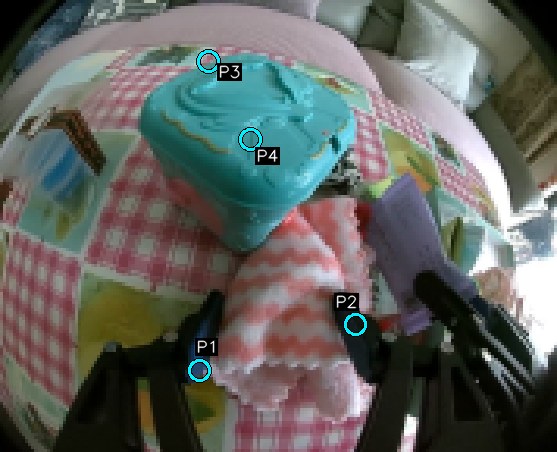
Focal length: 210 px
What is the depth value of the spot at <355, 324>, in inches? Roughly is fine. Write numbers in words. Three inches
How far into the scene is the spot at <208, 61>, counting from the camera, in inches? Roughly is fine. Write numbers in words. Eight inches
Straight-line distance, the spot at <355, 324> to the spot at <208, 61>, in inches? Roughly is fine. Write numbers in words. Twelve inches
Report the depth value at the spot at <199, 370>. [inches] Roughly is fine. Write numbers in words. Three inches
